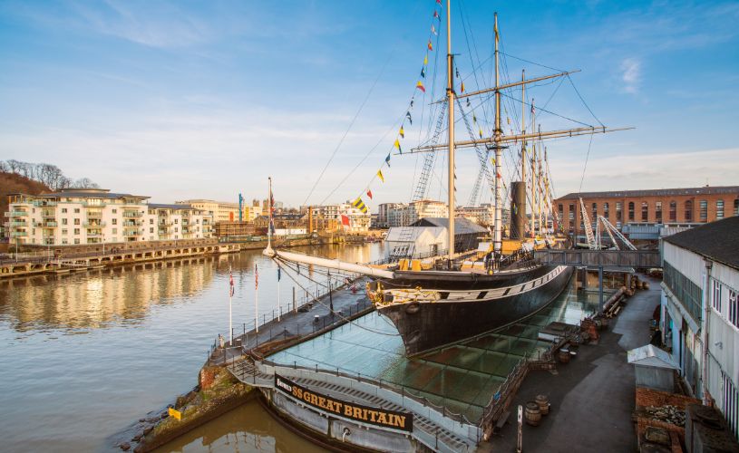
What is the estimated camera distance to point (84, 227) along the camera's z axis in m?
69.1

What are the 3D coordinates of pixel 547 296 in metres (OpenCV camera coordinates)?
(14.64, 5.79, 30.56)

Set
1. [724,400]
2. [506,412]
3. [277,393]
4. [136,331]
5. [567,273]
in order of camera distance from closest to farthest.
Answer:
[724,400] < [506,412] < [277,393] < [136,331] < [567,273]

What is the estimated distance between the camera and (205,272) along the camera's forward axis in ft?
188

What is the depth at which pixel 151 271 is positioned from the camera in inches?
2238

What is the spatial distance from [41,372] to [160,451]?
38.3 feet

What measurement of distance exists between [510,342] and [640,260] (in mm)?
10778

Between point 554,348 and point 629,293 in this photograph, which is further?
point 629,293

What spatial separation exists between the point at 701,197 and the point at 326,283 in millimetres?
67844

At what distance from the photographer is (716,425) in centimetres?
809

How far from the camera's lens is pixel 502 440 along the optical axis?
10.5 m

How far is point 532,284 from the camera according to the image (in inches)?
998

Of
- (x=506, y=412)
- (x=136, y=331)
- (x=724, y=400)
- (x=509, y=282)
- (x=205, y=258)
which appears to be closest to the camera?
(x=724, y=400)

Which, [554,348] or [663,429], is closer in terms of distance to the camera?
[663,429]

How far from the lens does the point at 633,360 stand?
12.0 metres

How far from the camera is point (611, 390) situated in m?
13.4

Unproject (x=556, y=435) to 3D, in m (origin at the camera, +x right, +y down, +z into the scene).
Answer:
(5.36, 6.00, 10.66)

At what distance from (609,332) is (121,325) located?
3347 centimetres

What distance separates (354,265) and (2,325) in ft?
101

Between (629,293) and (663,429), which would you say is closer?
(663,429)

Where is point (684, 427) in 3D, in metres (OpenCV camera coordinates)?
(7.98, 5.10, 9.41)

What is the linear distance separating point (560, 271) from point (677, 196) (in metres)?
52.1

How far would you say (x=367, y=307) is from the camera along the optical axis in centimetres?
2878
